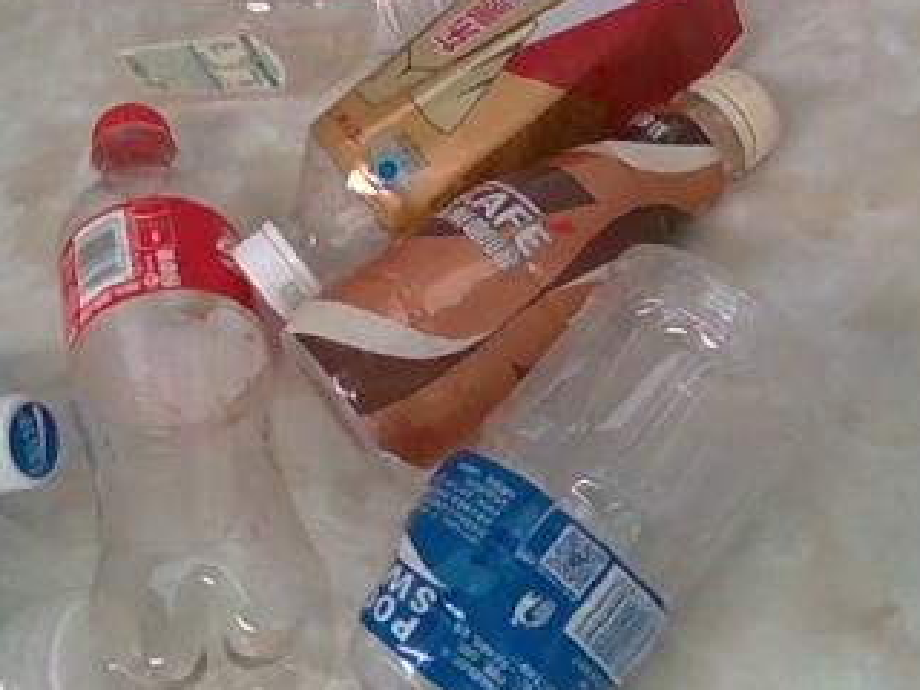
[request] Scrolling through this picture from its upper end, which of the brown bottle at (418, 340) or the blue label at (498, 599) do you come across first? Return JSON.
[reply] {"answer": "the brown bottle"}
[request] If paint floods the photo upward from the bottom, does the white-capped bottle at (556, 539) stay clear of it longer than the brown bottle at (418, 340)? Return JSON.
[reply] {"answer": "no"}
